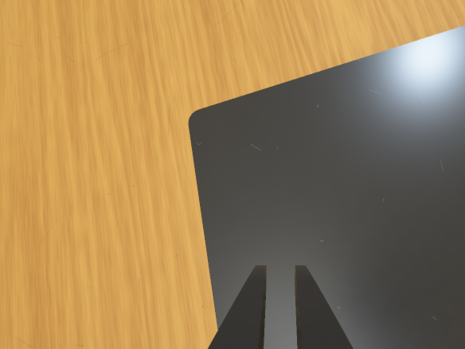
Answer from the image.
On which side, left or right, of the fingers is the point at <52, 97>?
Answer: left
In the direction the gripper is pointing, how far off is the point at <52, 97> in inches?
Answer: approx. 8.4 inches
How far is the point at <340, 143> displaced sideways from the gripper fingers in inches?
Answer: 1.5 inches to the right
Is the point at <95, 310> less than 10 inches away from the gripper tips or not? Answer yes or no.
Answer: yes
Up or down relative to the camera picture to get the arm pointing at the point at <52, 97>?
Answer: up
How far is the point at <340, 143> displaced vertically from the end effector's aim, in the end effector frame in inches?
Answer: 0.3 inches up
